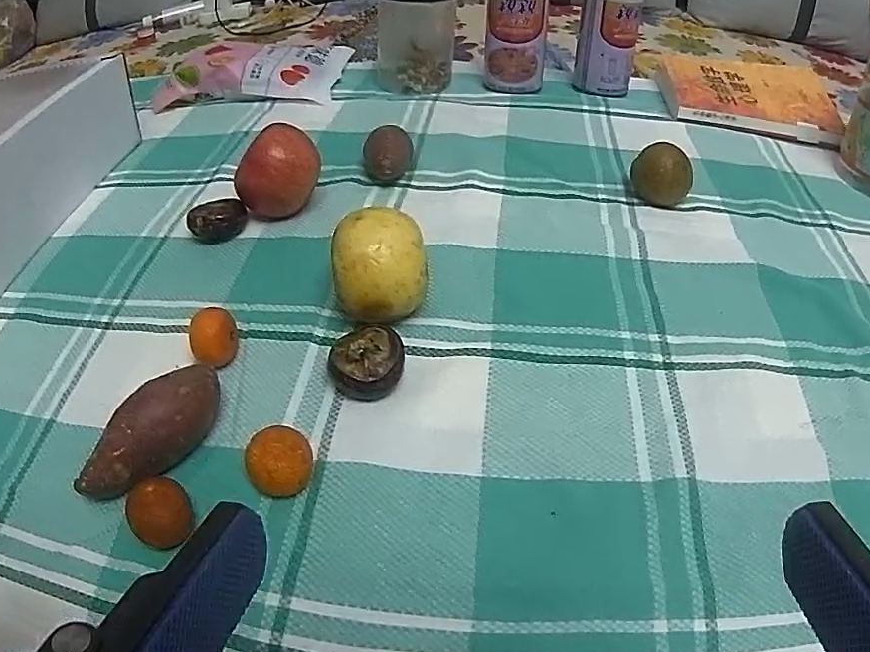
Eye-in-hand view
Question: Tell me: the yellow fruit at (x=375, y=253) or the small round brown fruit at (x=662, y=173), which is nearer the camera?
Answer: yellow fruit

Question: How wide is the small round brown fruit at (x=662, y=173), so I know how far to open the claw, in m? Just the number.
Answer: 0.047

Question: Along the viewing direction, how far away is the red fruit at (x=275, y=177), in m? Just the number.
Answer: 0.384

